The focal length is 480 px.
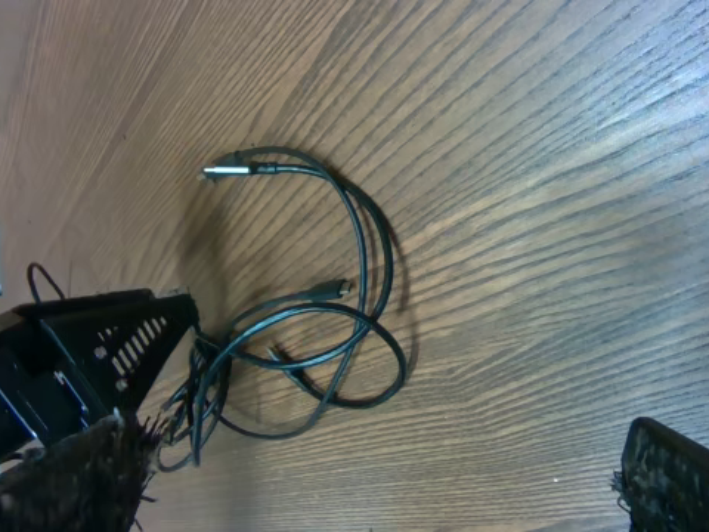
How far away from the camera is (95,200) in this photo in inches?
19.39

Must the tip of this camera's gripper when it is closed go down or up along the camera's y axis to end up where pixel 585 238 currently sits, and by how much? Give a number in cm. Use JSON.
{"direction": "up", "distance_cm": 4.6}

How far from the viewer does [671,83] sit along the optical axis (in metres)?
0.16

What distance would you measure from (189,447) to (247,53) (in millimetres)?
367

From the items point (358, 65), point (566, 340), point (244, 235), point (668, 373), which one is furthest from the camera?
point (244, 235)

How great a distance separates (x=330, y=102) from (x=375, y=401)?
0.588 ft

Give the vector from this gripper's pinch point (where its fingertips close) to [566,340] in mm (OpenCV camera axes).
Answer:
(89, 0, 116)

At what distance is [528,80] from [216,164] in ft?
0.75

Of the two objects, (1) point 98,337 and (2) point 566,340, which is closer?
(2) point 566,340

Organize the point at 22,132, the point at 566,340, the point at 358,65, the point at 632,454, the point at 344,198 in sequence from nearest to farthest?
the point at 632,454, the point at 566,340, the point at 358,65, the point at 344,198, the point at 22,132

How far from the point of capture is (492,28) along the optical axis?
7.94 inches

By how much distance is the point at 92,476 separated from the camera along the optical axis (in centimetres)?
7.9

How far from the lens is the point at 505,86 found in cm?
20.4

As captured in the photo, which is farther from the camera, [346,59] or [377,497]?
[377,497]

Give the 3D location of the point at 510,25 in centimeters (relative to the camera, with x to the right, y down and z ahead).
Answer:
(6.6, -10.2, 19.7)

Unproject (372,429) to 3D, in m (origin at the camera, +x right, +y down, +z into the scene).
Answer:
(0.012, 0.104, 0.306)

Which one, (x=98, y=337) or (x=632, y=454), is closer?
(x=632, y=454)

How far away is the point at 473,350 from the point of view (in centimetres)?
24.4

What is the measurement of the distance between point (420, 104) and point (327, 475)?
26.2 cm

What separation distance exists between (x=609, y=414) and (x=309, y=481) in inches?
9.31

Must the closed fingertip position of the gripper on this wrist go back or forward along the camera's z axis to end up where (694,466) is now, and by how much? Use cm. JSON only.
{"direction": "back", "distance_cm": 2.4}

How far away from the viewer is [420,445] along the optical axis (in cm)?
28.3

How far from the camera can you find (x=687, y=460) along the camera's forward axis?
7.2cm

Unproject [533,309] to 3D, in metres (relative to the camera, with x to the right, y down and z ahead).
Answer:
(0.084, 0.020, 0.217)

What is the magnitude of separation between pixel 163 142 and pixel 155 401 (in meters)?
0.26

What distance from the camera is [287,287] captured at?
12.96 inches

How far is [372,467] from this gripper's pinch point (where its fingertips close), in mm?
240
